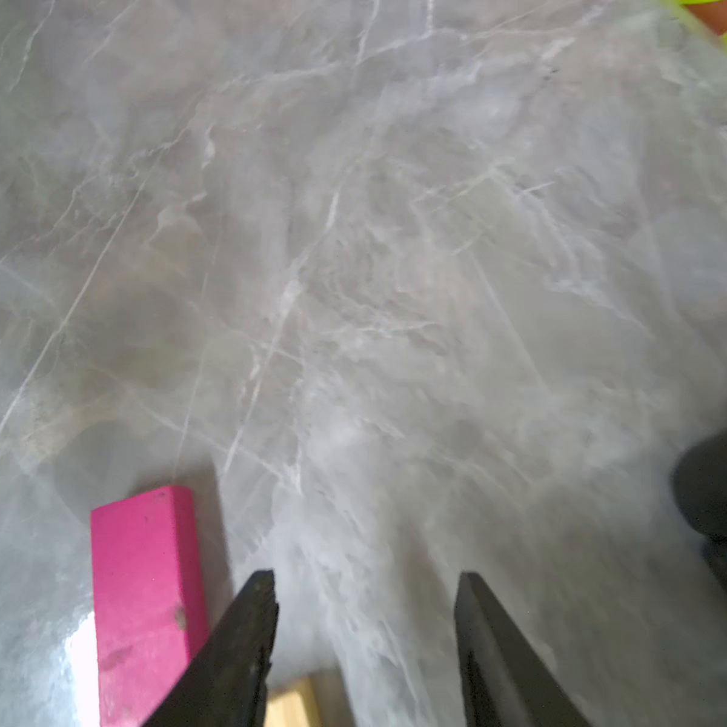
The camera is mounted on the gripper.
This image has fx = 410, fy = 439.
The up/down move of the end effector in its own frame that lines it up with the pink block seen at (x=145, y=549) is 0.8 inches down.
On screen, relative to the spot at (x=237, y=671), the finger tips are higher.
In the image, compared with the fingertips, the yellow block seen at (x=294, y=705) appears lower.
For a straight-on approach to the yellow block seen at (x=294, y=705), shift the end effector 0.8 inches to the left and 1.8 inches down.
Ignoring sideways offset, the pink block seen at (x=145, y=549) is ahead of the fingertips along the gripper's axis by 1.1 inches.
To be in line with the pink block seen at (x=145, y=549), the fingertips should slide 2.8 inches to the left.
